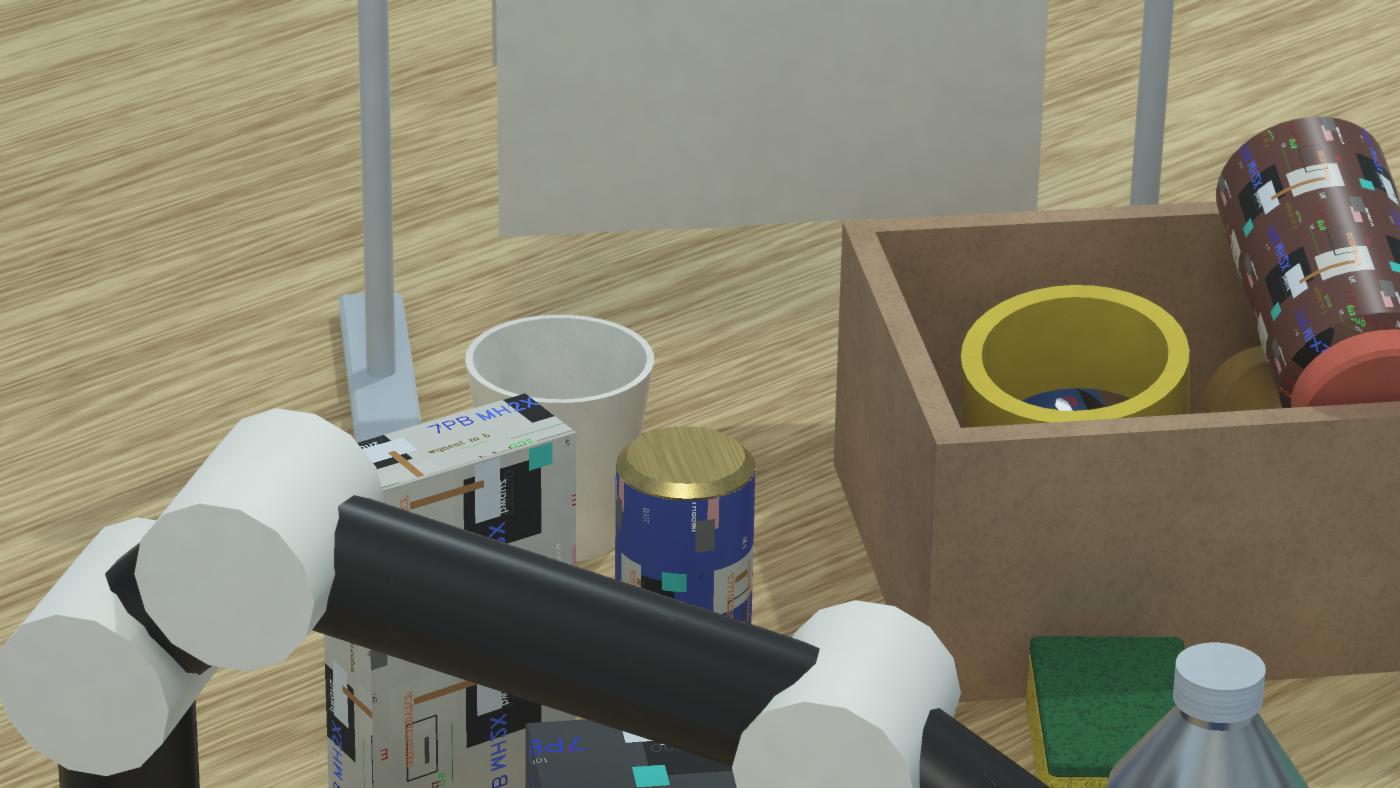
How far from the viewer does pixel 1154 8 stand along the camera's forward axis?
1851 millimetres

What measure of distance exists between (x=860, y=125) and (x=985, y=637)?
0.292 m

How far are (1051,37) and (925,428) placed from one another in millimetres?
676

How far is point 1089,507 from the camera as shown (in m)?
1.642

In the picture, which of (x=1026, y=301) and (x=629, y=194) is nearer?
(x=1026, y=301)

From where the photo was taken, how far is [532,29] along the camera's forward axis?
181.0cm

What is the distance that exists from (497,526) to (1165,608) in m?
0.294

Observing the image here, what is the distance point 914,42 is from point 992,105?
0.048 metres

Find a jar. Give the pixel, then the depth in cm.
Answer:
(1318,258), 168.0 cm

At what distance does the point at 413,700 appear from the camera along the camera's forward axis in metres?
1.553

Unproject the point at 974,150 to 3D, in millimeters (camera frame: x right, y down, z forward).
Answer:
(123, -109, 1863)

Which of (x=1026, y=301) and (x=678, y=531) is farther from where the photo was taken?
(x=1026, y=301)

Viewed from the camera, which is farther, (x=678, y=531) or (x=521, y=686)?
(x=678, y=531)

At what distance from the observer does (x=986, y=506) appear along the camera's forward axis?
1.634m

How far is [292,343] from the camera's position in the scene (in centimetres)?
194.1

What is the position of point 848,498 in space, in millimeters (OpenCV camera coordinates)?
(65, 46, 1816)

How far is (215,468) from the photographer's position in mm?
1309

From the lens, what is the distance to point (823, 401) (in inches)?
74.77
